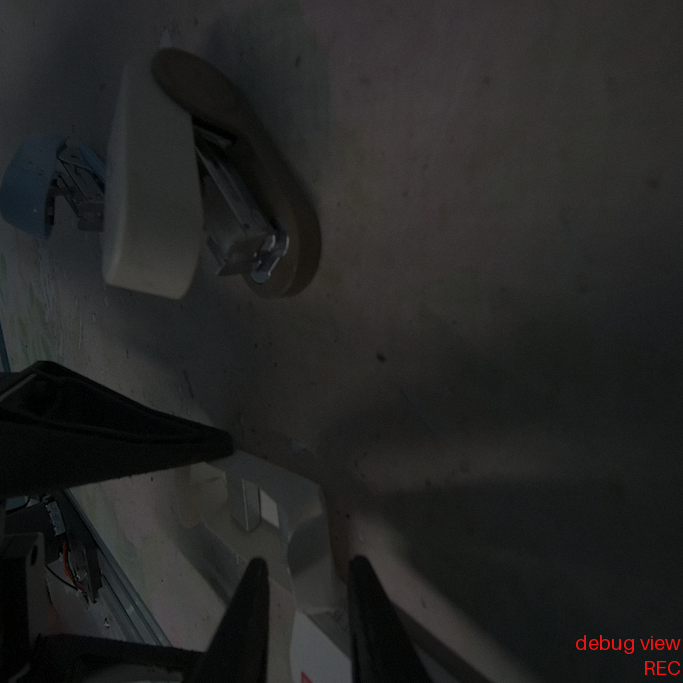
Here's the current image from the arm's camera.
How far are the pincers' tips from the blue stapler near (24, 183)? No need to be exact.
roughly 0.17 m
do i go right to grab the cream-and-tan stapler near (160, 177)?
no
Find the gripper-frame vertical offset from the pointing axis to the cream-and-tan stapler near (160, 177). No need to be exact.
up by 0.08 m
